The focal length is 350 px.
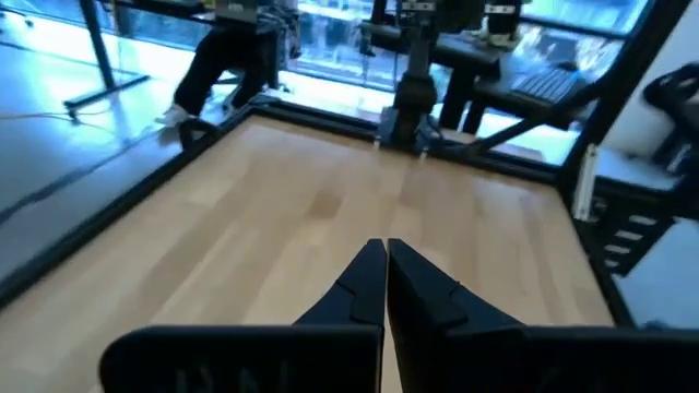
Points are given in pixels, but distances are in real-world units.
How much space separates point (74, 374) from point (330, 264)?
0.30m

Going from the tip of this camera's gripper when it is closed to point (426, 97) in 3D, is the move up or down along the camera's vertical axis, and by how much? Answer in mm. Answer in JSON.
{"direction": "up", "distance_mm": 230}

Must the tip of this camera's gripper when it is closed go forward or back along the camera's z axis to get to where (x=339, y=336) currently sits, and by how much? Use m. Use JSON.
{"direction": "back", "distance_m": 0.073}

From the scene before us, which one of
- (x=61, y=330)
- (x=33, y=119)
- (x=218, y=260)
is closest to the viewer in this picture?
(x=61, y=330)

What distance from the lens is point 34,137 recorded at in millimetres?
2095

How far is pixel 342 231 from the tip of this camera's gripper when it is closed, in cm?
44.9

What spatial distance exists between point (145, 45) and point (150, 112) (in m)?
1.05

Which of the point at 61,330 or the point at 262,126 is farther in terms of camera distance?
the point at 262,126

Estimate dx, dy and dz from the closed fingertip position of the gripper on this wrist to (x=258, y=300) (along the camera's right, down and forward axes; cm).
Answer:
(-12.6, 10.4, 32.3)

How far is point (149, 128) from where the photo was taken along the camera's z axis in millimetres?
2373

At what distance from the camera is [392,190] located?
0.67 metres

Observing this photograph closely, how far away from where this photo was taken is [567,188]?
0.76 metres

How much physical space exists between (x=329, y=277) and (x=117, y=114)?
8.744ft

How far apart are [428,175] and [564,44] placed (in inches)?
78.17

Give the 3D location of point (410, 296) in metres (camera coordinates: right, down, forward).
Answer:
(0.012, 0.020, 0.075)

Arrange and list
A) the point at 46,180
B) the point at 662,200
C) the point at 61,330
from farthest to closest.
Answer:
the point at 46,180, the point at 662,200, the point at 61,330

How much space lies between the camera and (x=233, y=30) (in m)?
2.02

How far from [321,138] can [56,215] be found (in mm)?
1537

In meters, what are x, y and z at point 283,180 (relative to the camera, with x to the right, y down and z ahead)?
(-0.126, -0.036, 0.645)

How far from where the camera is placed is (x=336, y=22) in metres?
2.60

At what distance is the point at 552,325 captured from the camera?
46.4cm

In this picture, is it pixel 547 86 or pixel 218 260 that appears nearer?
pixel 218 260

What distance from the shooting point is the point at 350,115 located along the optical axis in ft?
2.95

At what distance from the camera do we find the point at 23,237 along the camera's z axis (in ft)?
4.86

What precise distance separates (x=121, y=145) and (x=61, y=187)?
46.6 centimetres

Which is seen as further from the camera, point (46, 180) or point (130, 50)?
point (130, 50)

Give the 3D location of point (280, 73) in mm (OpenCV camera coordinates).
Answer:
(-462, -810, 2252)
